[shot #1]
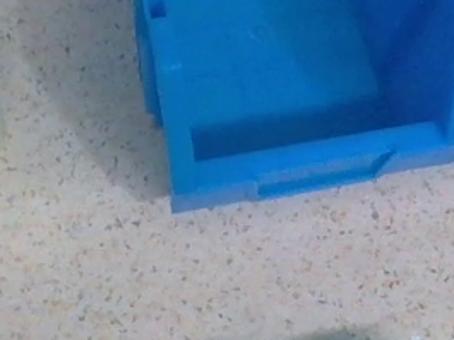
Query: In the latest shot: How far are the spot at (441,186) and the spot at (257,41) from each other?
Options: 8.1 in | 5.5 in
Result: 5.5 in
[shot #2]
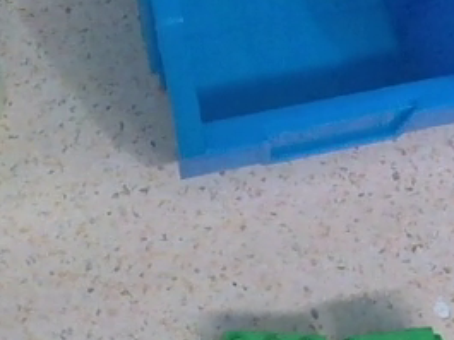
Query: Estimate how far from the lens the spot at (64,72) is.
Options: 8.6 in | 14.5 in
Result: 14.5 in
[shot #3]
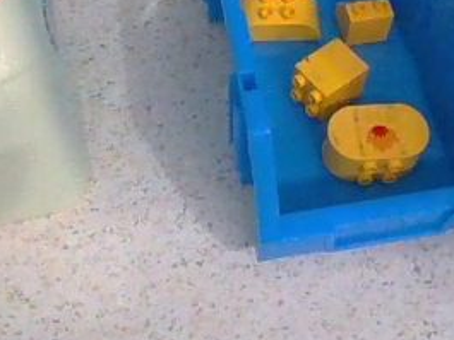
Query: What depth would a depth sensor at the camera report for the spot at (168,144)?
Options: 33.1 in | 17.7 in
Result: 17.7 in
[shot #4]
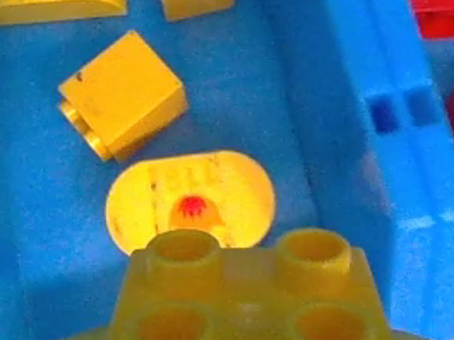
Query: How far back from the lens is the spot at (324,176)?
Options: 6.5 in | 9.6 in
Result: 9.6 in
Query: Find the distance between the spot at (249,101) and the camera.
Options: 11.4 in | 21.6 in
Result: 11.4 in
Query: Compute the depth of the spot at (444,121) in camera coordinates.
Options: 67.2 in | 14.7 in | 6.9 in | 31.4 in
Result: 6.9 in
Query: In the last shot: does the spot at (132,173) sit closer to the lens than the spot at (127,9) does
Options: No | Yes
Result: Yes
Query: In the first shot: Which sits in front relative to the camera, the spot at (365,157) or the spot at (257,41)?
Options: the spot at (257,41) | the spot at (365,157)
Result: the spot at (365,157)
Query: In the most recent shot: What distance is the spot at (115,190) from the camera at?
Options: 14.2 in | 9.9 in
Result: 9.9 in
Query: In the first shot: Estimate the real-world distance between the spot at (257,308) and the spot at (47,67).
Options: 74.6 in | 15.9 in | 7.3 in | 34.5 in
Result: 7.3 in
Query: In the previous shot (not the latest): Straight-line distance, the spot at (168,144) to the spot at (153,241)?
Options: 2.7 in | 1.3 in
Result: 2.7 in
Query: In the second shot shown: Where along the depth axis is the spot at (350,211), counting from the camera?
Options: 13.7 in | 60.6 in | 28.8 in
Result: 13.7 in
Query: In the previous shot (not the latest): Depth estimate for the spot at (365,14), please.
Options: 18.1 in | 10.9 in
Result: 18.1 in
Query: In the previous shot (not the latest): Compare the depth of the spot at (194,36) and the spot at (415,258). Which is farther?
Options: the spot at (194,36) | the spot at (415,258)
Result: the spot at (194,36)
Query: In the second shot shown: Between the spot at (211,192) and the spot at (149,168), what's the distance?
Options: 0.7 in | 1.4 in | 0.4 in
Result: 1.4 in
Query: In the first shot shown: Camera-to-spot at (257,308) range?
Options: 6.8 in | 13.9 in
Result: 13.9 in
